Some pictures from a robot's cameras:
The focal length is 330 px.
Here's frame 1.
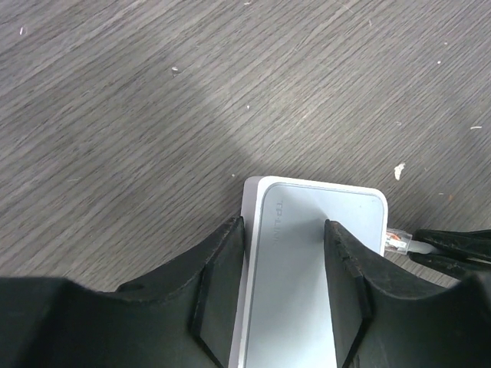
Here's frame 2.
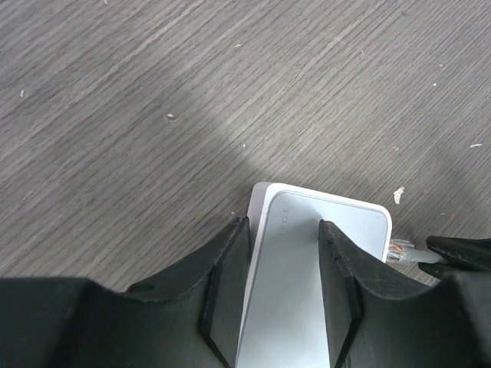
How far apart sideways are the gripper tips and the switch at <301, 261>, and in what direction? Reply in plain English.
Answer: 8 mm to the right, roughly.
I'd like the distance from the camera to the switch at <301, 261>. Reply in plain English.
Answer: Its depth is about 145 mm.
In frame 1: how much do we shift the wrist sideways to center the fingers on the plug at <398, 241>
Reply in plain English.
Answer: Looks like 64 mm to the right.
